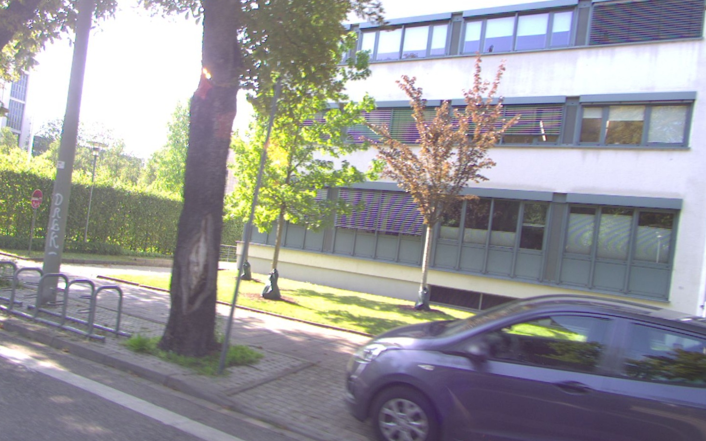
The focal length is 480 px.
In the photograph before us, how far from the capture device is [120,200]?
2065 cm

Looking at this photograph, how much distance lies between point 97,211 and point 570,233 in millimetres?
18176

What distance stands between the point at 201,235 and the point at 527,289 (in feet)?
41.5

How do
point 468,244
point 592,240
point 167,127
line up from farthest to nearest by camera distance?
1. point 167,127
2. point 468,244
3. point 592,240

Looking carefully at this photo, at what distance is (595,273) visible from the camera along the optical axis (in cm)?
1515

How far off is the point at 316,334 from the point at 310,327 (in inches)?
34.1

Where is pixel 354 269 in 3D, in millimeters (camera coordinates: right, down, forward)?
(47, 1811, 18345)

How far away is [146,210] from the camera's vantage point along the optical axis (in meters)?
21.9

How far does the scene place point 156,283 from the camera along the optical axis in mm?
12618

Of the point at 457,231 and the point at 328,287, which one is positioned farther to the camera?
the point at 328,287

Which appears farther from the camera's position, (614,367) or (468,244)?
(468,244)

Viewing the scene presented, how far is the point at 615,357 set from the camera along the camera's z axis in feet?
11.7

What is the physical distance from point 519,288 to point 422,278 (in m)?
3.89

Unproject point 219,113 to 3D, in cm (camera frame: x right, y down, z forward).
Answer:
(-167, -128, 596)

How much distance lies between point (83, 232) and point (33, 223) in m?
4.77

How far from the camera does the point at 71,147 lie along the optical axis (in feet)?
26.0

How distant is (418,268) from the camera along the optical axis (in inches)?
677

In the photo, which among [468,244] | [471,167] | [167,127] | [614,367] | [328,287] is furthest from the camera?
[167,127]

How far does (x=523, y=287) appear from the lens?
15.8m

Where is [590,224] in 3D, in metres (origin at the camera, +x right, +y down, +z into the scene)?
(7.36, 0.16, 15.46)

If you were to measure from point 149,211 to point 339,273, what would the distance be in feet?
32.9

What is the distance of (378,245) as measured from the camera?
18.2m
